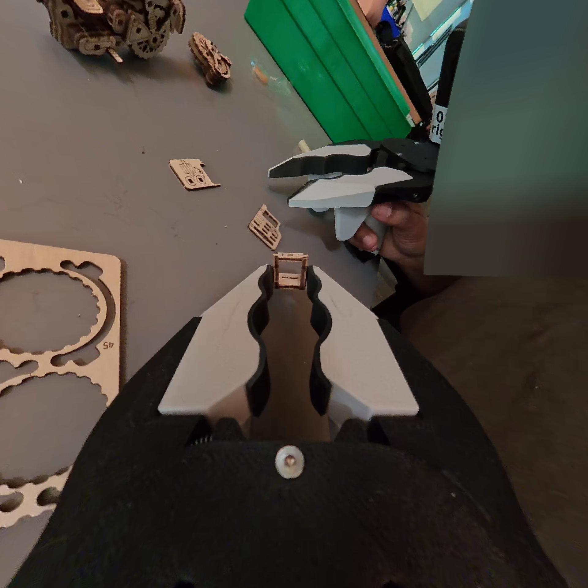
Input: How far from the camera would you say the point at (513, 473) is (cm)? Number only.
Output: 15.5
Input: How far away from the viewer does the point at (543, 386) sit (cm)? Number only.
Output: 16.0
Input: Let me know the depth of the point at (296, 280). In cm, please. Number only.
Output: 15.4
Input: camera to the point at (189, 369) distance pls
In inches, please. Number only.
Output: 2.9
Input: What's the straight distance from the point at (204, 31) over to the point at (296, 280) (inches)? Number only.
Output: 12.0
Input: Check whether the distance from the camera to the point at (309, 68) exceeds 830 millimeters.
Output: nope
